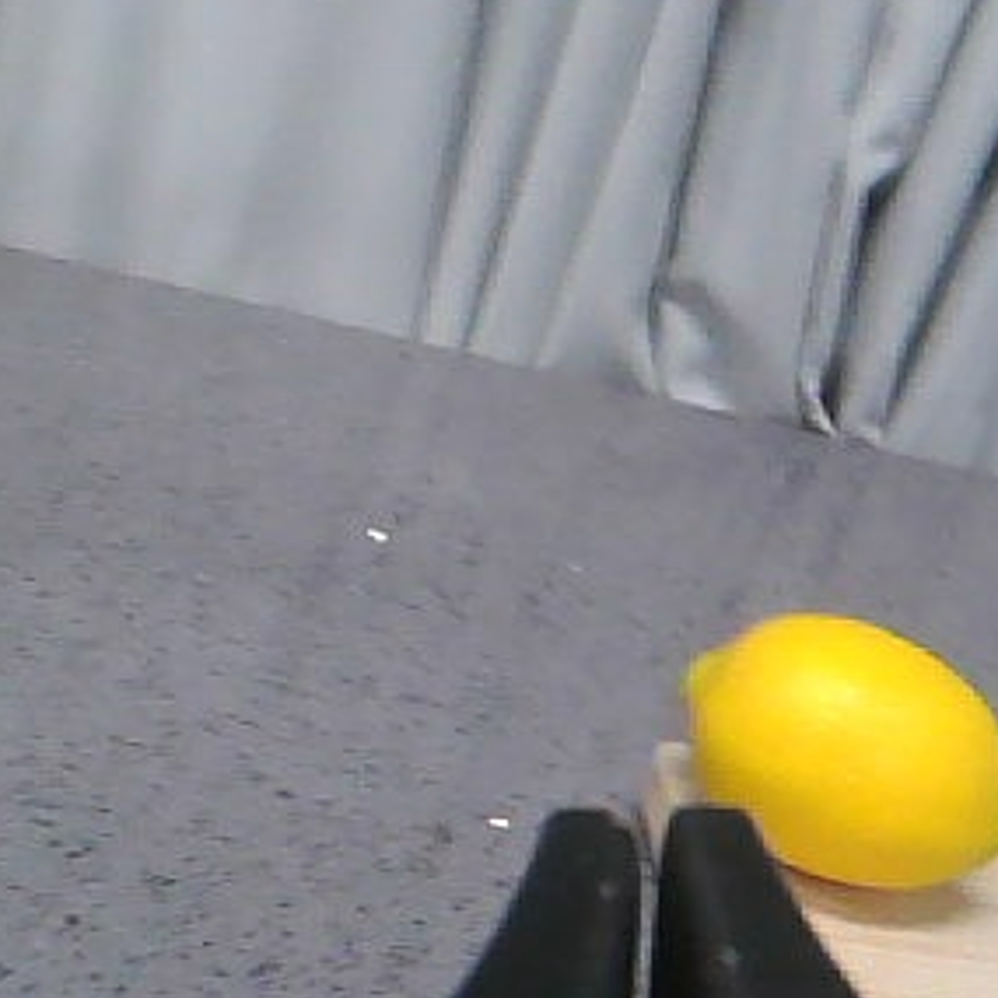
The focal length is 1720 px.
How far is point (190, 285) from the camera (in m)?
0.754
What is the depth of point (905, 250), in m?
0.787
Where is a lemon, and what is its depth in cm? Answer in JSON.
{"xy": [873, 765], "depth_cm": 41.4}
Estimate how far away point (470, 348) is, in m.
0.787
